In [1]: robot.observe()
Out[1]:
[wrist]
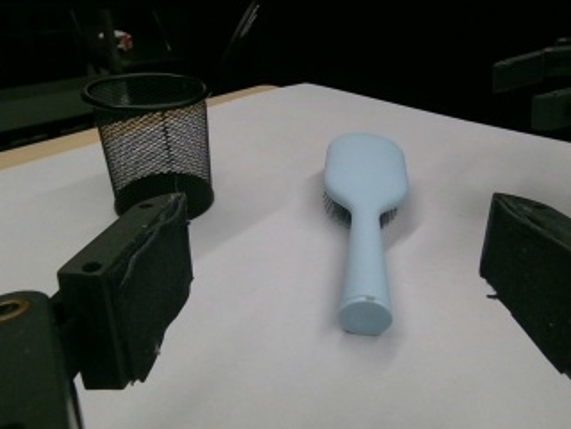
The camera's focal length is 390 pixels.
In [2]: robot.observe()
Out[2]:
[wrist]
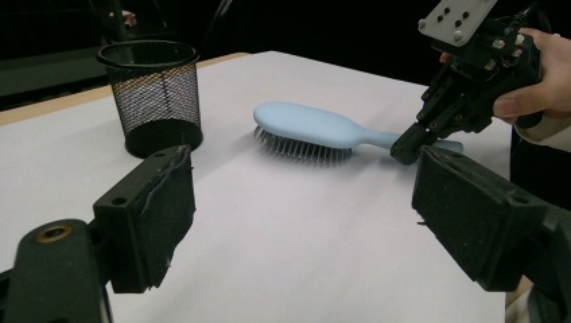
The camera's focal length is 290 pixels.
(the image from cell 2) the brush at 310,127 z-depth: 301 mm
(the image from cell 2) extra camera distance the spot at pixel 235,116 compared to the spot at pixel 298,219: 151 mm
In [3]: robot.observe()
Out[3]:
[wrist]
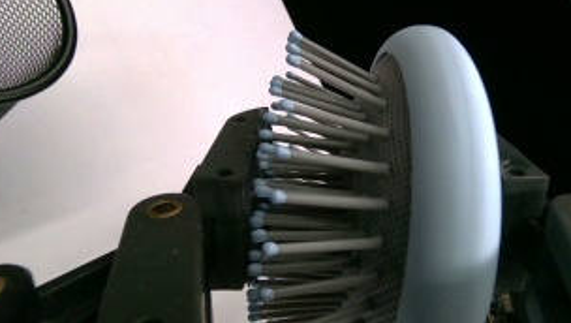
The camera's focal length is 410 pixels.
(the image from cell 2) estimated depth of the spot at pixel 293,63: 622 mm
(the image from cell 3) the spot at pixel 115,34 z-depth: 329 mm
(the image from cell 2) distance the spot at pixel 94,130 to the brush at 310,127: 256 mm
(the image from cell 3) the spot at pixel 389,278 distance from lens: 79 mm
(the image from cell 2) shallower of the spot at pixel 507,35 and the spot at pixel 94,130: the spot at pixel 507,35
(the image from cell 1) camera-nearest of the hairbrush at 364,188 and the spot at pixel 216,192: the hairbrush at 364,188
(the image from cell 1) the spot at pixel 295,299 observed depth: 252 mm
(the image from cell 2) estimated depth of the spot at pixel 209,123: 377 mm
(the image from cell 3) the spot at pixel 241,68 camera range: 435 mm
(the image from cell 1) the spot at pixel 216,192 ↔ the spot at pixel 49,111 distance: 1585 mm
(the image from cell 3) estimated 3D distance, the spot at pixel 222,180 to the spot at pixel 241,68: 369 mm
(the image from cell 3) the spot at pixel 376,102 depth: 92 mm
